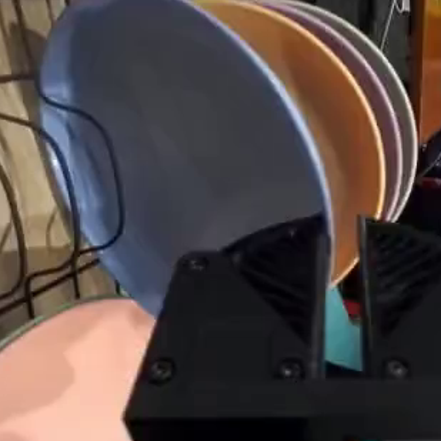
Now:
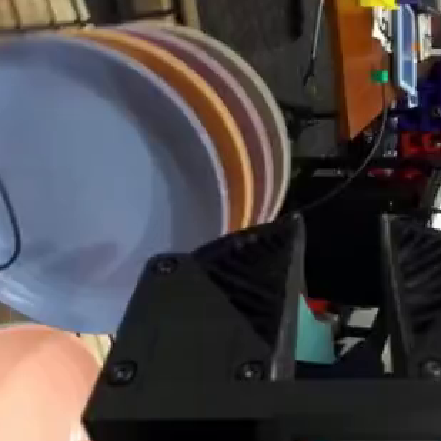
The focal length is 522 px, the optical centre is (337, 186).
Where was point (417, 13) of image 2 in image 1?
out of view
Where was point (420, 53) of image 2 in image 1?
out of view
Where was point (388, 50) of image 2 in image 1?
out of view
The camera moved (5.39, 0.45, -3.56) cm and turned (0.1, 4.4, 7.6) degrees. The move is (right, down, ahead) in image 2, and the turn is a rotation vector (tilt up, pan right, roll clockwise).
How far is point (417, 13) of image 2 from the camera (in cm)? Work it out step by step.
Match in image 1: out of view, so can't triangulate
Depth by eye ~ 209.7 cm
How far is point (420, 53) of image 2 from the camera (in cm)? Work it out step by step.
Match in image 1: out of view, so can't triangulate
Depth by eye ~ 216.3 cm
